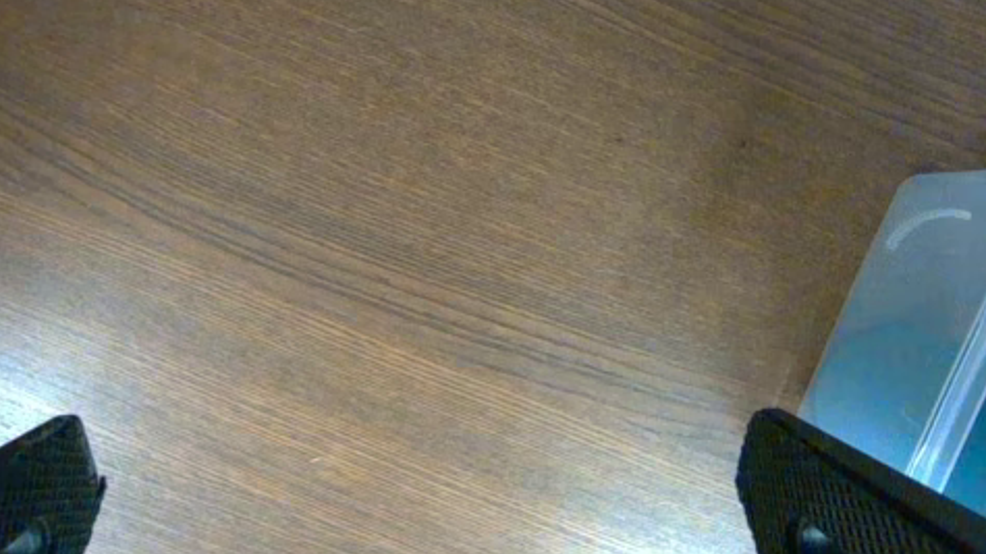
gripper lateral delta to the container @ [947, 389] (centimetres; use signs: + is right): 16.5
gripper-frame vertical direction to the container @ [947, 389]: down
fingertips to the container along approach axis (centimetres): 9.3
